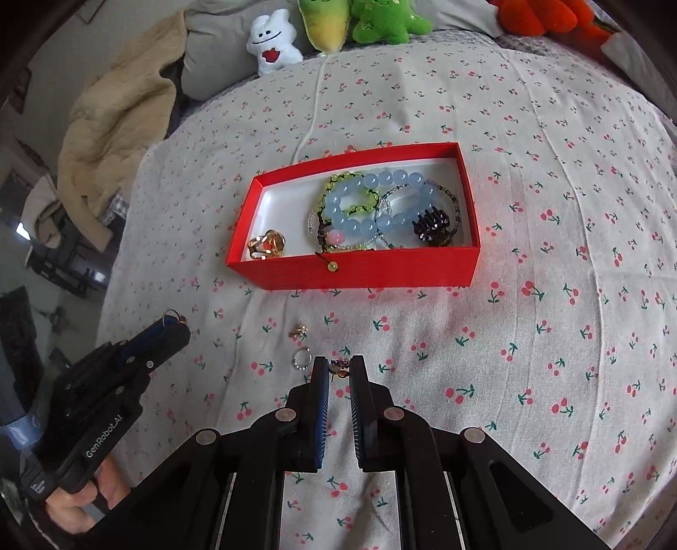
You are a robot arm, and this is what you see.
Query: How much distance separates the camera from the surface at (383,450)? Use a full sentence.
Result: The z-distance from the camera to the surface at (383,450) is 66 mm.
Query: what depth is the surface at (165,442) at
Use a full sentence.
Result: The surface at (165,442) has a depth from the camera of 205 mm.
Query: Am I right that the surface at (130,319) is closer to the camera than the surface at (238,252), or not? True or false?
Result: False.
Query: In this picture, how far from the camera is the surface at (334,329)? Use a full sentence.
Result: Relative to the camera, the surface at (334,329) sits at a depth of 196 mm.
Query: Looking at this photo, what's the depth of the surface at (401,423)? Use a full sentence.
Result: From the lens, the surface at (401,423) is about 72 mm away.
